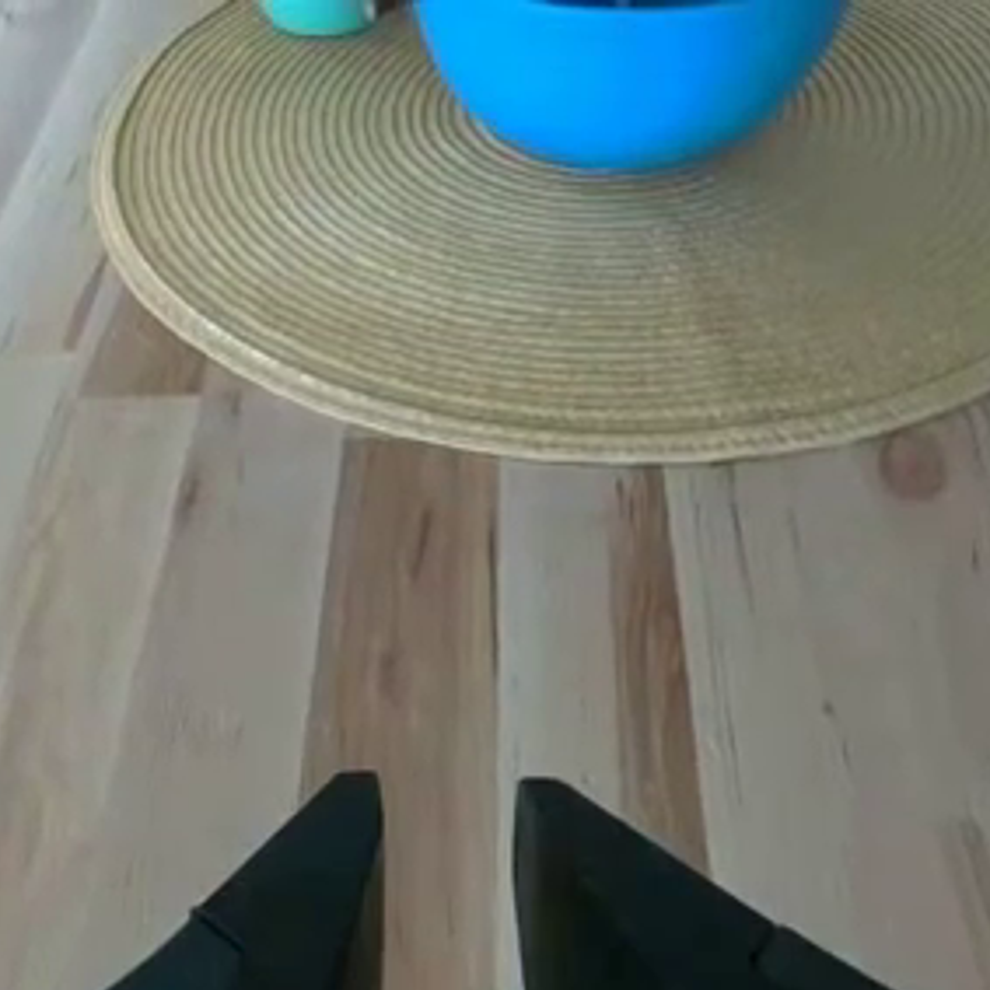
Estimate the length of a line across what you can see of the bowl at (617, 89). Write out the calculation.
Real size ≈ 11.1 cm
Edges: (449, 85), (795, 85)
Apparent size = 795 − 449 = 346 px
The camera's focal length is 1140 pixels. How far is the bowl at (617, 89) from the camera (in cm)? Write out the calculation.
Distance from the camera = focal length × real size ÷ apparent size = 1140 × 11.1 ÷ 346 = 36.6 cm
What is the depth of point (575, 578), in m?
0.285
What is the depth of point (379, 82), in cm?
44.2
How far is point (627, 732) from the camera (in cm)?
25.7
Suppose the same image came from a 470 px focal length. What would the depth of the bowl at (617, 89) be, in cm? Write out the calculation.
Distance from the camera = focal length × real size ÷ apparent size = 470 × 11.1 ÷ 346 = 15.1 cm
